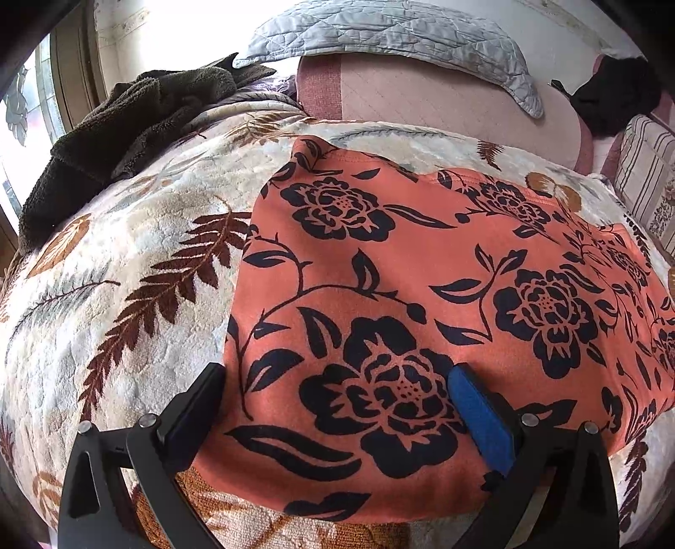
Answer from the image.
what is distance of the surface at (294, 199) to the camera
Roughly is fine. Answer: roughly 17 centimetres
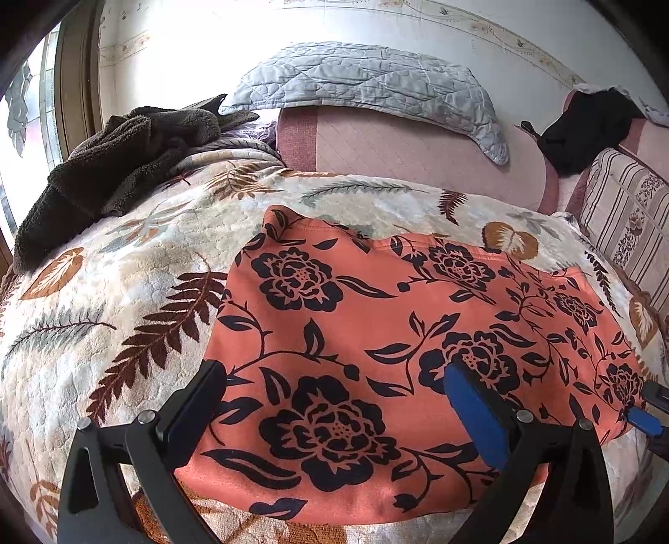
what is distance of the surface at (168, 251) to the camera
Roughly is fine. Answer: roughly 24 centimetres
